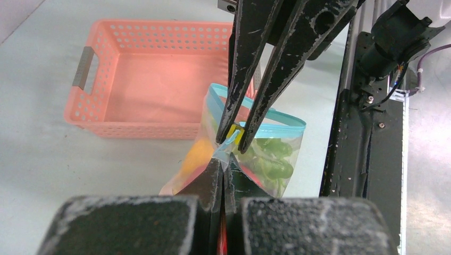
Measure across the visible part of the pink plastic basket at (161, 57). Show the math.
Actual size ≈ 21.2 cm
Edge pixels: (145, 137), (149, 21)
Size in pixels = √((149 − 145)² + (137 − 21)²) = 116 px
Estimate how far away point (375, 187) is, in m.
0.39
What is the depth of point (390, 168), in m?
0.40
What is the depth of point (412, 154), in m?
0.42
